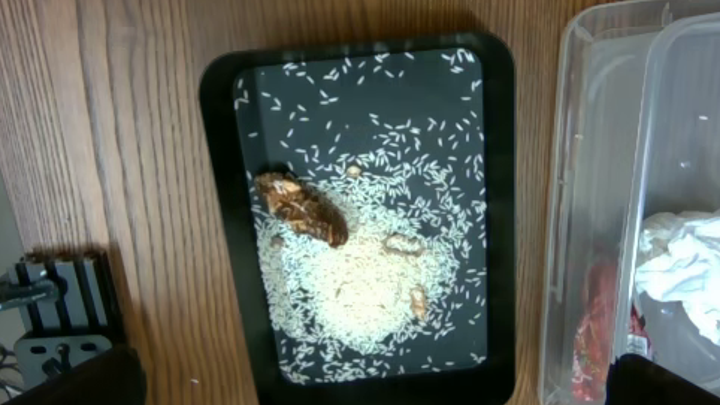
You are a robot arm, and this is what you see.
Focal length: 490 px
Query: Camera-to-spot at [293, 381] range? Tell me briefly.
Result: I'd say 39.4 cm.
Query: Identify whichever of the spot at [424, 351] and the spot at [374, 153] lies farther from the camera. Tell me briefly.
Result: My answer is the spot at [424, 351].
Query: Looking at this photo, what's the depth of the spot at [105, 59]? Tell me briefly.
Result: The depth is 31.8 cm.
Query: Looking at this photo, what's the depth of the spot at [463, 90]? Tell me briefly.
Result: 32.2 cm, roughly.
